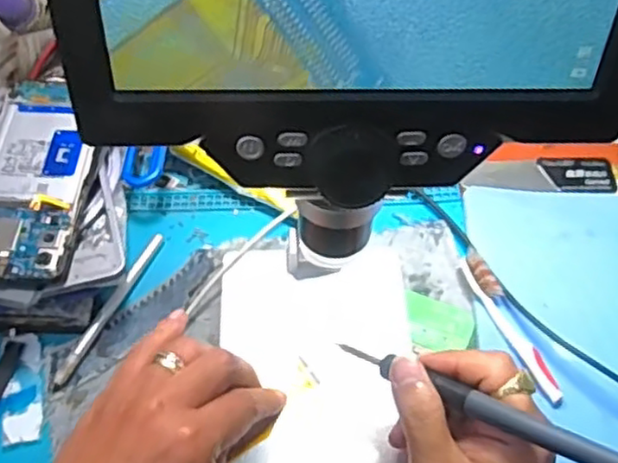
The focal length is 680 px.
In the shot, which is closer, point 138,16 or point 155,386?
point 138,16

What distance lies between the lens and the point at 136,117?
0.22 metres

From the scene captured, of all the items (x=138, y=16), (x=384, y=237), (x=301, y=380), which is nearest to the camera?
(x=138, y=16)

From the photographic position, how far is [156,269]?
1.544ft

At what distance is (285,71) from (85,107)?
65mm

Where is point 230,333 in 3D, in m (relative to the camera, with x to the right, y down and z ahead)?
(-0.050, 0.066, 0.435)

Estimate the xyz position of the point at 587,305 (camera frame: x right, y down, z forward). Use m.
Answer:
(0.187, 0.050, 0.457)

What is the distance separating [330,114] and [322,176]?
0.069 feet

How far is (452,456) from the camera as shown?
0.33 m

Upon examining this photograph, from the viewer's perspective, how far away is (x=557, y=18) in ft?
0.68

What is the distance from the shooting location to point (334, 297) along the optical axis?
1.478 feet

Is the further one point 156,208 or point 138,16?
point 156,208

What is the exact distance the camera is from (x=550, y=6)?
8.02 inches

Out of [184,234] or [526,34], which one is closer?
[526,34]

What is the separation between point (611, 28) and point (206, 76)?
0.413 feet

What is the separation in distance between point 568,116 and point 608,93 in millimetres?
14

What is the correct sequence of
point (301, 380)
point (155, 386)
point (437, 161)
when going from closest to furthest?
point (437, 161) < point (155, 386) < point (301, 380)

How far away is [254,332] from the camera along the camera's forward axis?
43.7cm

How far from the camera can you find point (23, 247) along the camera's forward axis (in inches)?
16.14

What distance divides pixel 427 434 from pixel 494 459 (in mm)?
34

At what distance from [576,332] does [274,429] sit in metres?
0.21

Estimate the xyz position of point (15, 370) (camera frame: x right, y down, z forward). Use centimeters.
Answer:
(-18.5, 8.8, 42.7)

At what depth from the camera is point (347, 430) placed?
408 mm
